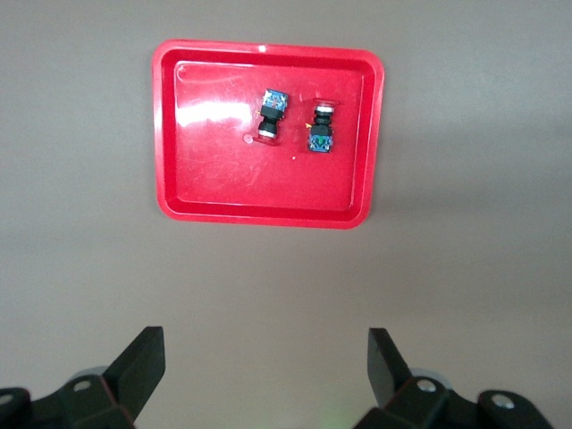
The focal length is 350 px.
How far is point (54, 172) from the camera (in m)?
0.554
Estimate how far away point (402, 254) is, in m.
0.597
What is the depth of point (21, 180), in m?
0.556
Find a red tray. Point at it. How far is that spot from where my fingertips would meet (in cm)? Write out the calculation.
Where the fingertips would meet: pixel (267, 349), depth ≈ 16.4 cm
Red tray: pixel (215, 161), depth ≈ 55.2 cm
Ahead = object depth − fingertip depth = 55.2 − 16.4 = 38.8 cm
Right of the fingertips ≈ -10.6 cm
Down from the fingertips ≈ -15.3 cm
Distance = √(ahead² + right² + down²) = √(38.8² + (-10.6)² + (-15.3)²) = 43.0 cm
